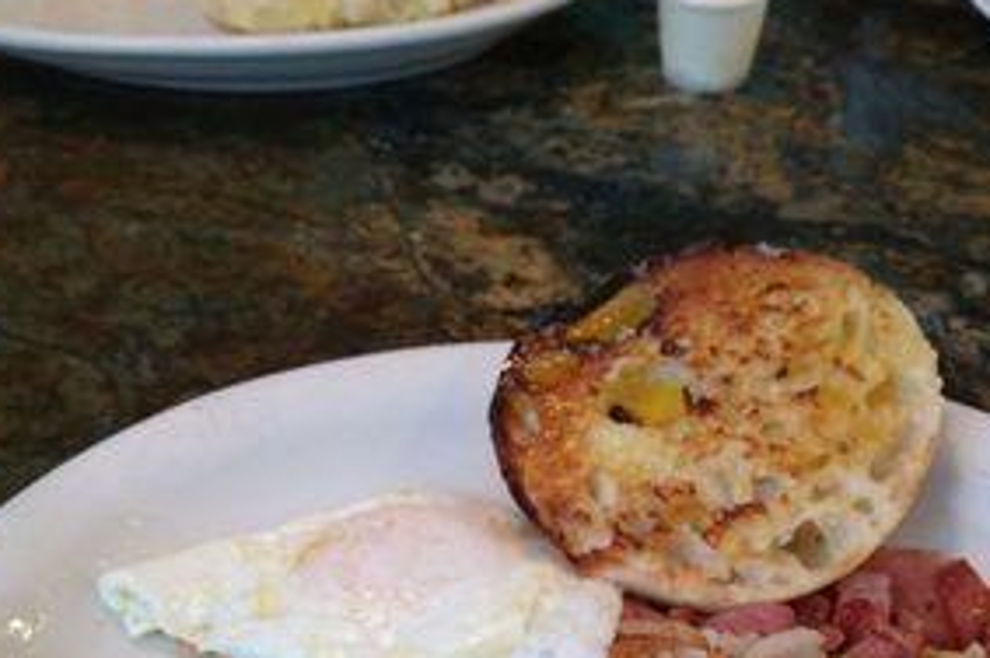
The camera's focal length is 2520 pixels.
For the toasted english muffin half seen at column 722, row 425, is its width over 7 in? No.
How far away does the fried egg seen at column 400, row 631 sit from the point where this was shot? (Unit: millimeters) About 489 mm.
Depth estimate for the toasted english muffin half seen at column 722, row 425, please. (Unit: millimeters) About 529 mm.
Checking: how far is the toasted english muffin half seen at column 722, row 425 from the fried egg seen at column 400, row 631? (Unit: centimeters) About 8.8 cm.
